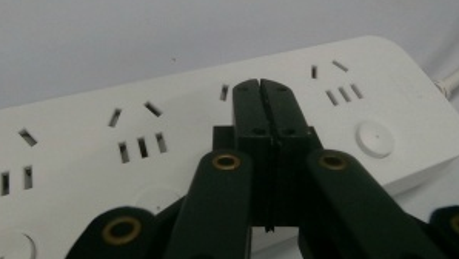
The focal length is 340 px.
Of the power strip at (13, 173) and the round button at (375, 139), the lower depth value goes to the power strip.
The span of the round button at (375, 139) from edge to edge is 1.5 centimetres.
